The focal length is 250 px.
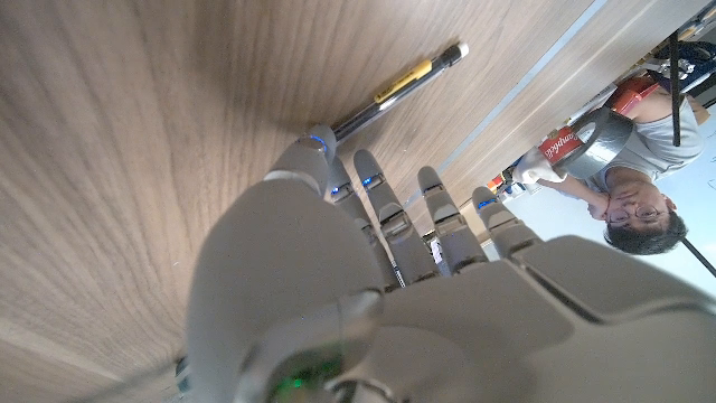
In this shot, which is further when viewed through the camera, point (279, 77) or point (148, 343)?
point (148, 343)

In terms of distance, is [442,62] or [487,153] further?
[487,153]

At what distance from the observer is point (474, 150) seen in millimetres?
244

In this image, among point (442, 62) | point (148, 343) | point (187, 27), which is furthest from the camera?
point (148, 343)

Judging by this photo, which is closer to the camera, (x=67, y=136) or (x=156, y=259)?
(x=67, y=136)

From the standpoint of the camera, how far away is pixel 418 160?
20.3 centimetres

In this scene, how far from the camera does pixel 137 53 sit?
67 mm

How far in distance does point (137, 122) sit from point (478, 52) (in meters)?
0.154

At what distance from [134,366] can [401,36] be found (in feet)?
1.345

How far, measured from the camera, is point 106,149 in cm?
8.3

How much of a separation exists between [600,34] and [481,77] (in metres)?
0.108

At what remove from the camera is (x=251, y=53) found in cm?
8.1

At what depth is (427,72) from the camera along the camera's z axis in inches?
4.82

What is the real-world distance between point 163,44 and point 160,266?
0.432 feet

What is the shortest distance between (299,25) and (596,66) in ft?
0.907

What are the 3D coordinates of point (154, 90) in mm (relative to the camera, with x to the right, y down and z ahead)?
(-63, -35, 76)

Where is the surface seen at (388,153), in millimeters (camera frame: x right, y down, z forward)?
(20, -38, 172)

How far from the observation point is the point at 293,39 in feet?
0.273

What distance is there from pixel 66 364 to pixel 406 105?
0.320 m

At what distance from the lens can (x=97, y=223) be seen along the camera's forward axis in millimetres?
106

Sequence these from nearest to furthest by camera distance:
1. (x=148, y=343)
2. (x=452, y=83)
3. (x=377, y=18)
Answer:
1. (x=377, y=18)
2. (x=452, y=83)
3. (x=148, y=343)

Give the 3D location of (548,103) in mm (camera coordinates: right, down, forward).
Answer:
(181, -97, 237)

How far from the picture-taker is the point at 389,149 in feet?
0.551
